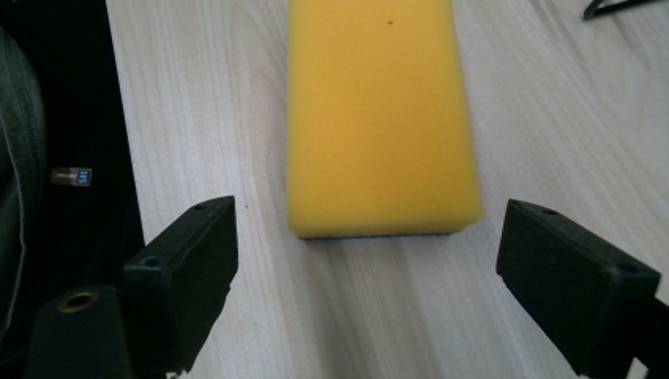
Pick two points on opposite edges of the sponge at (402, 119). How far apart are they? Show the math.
Actual size ≈ 6.8 cm
Edge pixels: (287, 119), (467, 119)
Size in the image = 467 - 287 = 180 px
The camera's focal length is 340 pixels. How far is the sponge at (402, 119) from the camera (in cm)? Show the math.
Distance = focal length · actual size / size in the image = 340 · 6.8 / 180 = 12.8 cm
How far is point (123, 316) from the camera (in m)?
0.060
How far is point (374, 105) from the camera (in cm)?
13.1
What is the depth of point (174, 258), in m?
0.066
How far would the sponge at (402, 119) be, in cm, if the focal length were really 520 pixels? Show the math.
Distance = focal length · actual size / size in the image = 520 · 6.8 / 180 = 19.6 cm
